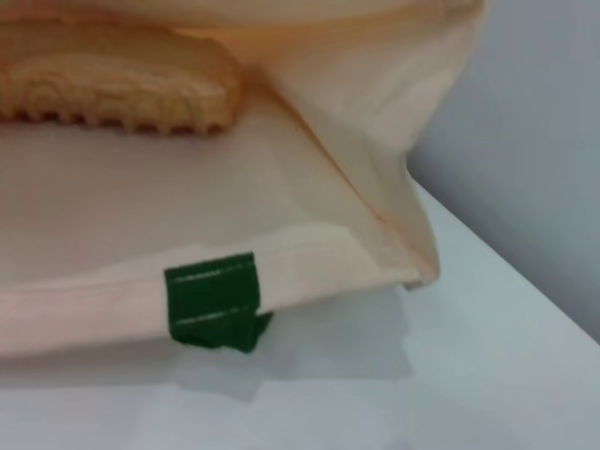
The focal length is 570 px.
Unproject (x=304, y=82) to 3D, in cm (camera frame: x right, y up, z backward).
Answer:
(-0.1, 6.8, -26.7)

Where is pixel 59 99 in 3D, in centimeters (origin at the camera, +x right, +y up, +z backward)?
(-11.1, 5.7, -25.8)

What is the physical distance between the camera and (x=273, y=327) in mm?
245

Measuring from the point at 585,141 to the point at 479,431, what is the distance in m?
0.149

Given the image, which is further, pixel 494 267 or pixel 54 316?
pixel 494 267

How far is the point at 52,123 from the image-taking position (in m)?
0.271

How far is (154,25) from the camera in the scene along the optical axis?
0.277 meters

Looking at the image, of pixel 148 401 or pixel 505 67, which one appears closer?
pixel 148 401

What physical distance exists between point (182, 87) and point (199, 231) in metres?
0.068

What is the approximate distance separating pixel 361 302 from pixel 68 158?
5.84 inches

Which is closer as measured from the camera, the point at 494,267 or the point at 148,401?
the point at 148,401

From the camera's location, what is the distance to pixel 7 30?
256mm

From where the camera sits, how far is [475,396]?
24.4cm

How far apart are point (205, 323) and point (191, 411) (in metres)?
0.037

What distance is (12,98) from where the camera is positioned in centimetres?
25.5

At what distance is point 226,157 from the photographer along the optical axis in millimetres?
279

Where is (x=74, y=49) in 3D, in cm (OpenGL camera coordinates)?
(-10.4, 7.9, -25.7)

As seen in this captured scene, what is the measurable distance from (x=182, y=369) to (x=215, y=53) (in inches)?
5.90

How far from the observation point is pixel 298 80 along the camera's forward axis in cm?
27.1

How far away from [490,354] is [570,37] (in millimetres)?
155

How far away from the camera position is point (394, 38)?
0.763 feet
